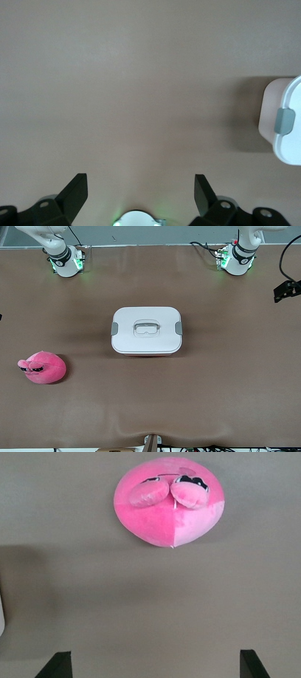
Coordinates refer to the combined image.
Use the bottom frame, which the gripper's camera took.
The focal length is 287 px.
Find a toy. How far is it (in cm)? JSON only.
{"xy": [168, 510], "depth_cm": 42.9}
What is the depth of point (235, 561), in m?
0.589
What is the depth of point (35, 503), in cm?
57.8
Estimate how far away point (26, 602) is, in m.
0.615
